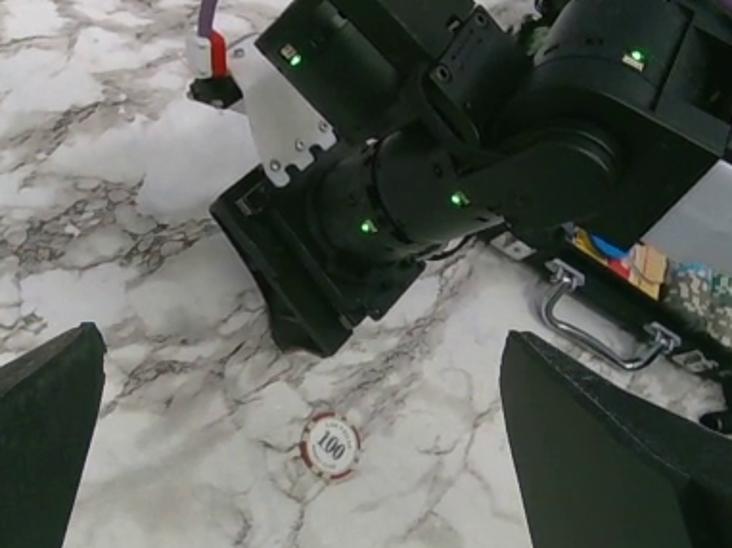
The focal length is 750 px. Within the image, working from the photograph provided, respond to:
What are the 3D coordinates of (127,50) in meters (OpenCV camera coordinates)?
(-0.153, -0.143, 0.470)

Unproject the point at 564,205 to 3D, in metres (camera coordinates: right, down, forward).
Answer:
(0.066, -0.023, 0.255)

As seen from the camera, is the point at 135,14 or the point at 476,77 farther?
the point at 135,14

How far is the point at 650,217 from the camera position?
25.8 cm

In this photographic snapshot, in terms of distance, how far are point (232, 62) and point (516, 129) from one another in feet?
0.542

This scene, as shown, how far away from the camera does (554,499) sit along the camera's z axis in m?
0.119

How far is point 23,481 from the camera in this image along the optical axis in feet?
0.367

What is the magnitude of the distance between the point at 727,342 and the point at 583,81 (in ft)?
1.522

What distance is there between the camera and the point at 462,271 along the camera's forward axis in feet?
1.835

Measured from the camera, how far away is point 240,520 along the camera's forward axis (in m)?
0.423

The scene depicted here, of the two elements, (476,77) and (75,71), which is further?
(75,71)

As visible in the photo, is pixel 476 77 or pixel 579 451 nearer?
pixel 579 451

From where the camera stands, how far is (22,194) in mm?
412

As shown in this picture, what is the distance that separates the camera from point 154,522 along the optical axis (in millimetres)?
399

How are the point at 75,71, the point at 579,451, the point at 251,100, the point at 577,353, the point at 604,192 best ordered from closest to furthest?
1. the point at 579,451
2. the point at 604,192
3. the point at 251,100
4. the point at 75,71
5. the point at 577,353

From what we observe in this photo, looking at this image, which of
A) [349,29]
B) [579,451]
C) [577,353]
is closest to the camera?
[579,451]

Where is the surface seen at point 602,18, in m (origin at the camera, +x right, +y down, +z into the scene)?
(0.081, -0.087, 0.257)

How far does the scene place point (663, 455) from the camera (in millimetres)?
87

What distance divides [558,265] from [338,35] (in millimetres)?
338

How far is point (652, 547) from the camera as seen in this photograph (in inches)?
3.29

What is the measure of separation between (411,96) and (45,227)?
0.244 m

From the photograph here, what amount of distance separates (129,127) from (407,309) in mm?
220
